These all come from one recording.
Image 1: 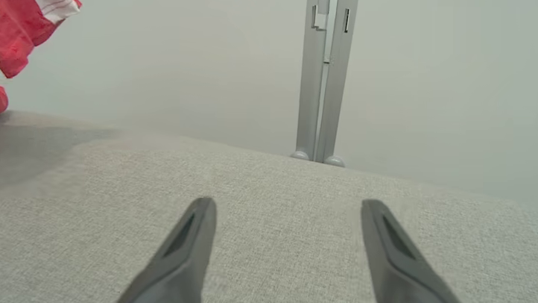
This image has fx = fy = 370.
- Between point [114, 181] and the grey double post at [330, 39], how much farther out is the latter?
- roughly 29.1cm
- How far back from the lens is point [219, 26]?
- roughly 67.9cm
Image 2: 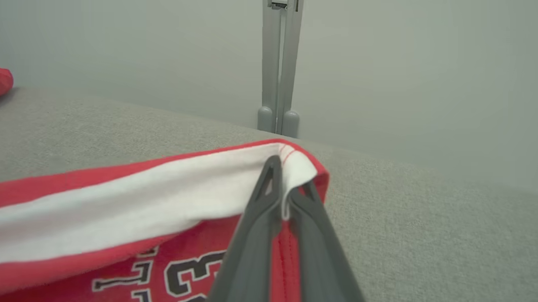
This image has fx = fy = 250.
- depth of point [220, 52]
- roughly 57.7cm
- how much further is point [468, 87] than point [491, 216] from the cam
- roughly 21.5cm
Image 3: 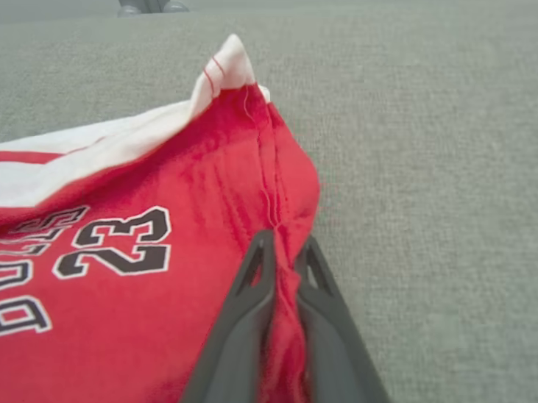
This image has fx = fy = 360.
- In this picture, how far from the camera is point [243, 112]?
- roughly 13.6cm
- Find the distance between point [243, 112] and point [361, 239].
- roughly 6.5cm
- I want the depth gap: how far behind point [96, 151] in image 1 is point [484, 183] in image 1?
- roughly 24.2cm
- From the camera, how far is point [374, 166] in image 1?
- roughly 70.0cm
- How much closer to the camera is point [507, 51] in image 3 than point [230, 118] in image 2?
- 47.8cm
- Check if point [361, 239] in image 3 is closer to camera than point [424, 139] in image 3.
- yes
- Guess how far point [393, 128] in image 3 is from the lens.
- roughly 17.1cm
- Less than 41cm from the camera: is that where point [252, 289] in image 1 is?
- yes
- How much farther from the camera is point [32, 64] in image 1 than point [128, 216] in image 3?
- 71.6cm
